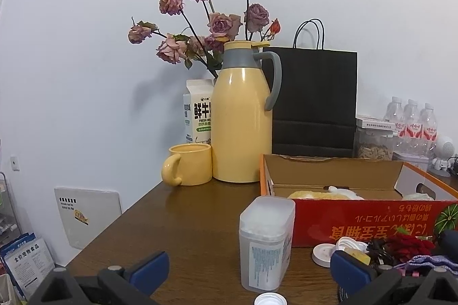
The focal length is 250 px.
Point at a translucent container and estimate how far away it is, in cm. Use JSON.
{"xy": [265, 230], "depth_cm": 21.5}
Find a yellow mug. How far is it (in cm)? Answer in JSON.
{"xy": [188, 166], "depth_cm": 52.1}
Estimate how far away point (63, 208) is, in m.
0.980
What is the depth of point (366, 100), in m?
0.687
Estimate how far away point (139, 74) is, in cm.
74.2
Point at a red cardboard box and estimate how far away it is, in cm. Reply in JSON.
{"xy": [322, 221], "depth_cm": 29.9}
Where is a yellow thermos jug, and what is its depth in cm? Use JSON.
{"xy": [243, 102], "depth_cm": 49.3}
